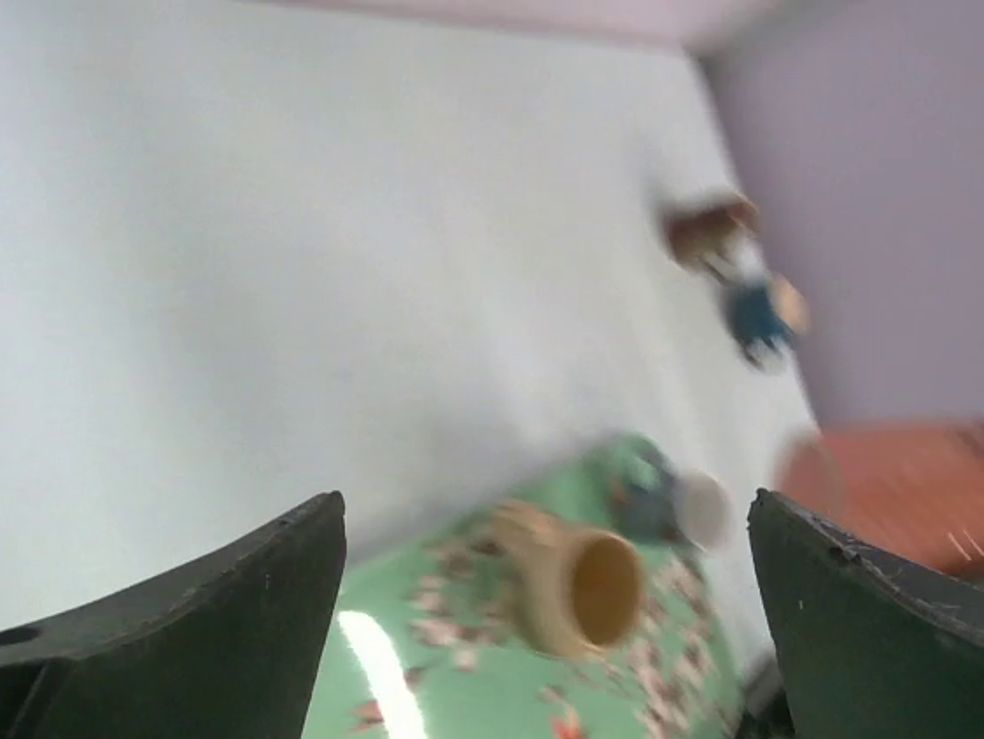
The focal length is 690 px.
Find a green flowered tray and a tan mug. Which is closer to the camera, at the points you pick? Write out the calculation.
Green flowered tray: at (447, 731), depth ≈ 48.2 cm
Tan mug: at (594, 573), depth ≈ 53.5 cm
Compare the depths: 48.2 < 53.5
Answer: green flowered tray
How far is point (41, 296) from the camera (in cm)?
37.1
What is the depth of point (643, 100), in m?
0.777
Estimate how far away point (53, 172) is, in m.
0.384
